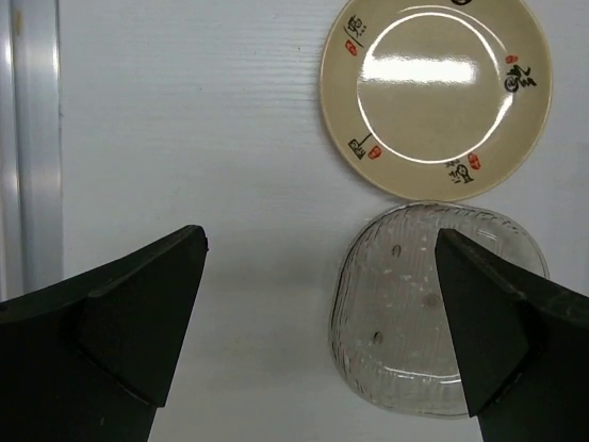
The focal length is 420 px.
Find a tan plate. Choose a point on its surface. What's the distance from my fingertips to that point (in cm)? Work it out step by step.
Where the fingertips would meet: at (317, 237), depth ≈ 14.9 cm
Tan plate: at (437, 71), depth ≈ 28.1 cm
Forward = object depth - fingertip depth = 28.1 - 14.9 = 13.2 cm
Right of the fingertips ≈ 7.6 cm
Down from the fingertips ≈ -9.7 cm
Distance = √(forward² + right² + down²) = √(13.2² + 7.6² + (-9.7)²) = 18.1 cm
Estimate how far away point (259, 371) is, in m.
0.291
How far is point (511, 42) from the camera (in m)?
0.278
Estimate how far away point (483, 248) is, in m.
0.119
